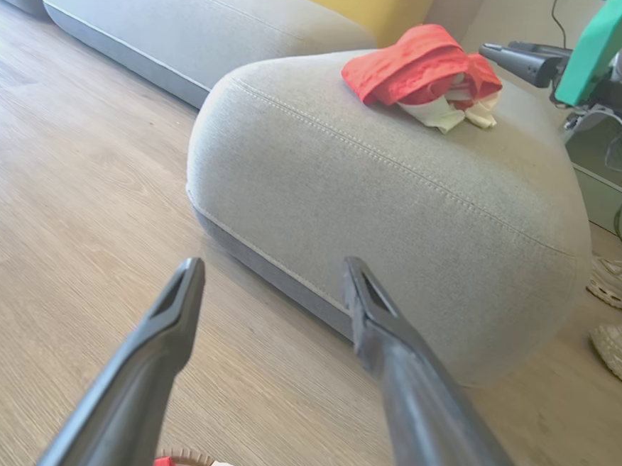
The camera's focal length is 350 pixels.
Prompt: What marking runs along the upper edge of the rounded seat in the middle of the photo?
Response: a line of stitching

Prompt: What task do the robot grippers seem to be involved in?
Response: handling or tidying cloth items

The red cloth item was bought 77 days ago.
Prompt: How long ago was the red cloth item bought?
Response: 77 days ago

Prompt: Could you estimate how far the grey seat at column 370, row 184 is from the camera? Answer in cm. Number only.
Response: 42.9

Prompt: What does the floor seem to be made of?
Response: The floor seems to be made of wood or wood-look planks.

